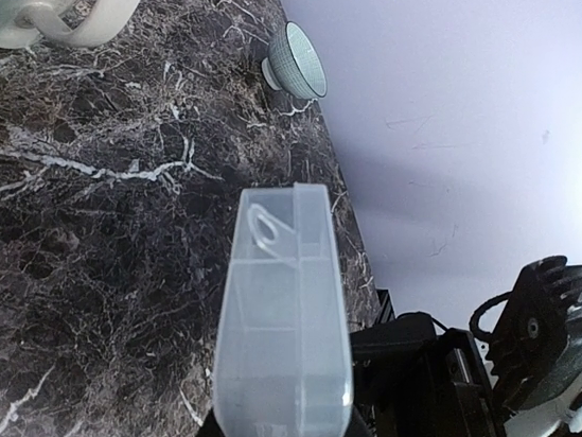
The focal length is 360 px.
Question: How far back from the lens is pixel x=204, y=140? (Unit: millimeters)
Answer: about 316 millimeters

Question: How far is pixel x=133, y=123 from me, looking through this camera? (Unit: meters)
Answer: about 0.244 meters

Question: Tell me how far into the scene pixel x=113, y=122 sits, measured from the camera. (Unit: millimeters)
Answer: about 228 millimeters

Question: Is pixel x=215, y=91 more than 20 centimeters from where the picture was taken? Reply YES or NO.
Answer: YES

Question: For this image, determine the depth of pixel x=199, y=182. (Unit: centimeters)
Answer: about 29.9 centimeters

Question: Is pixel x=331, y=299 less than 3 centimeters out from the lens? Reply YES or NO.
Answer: NO

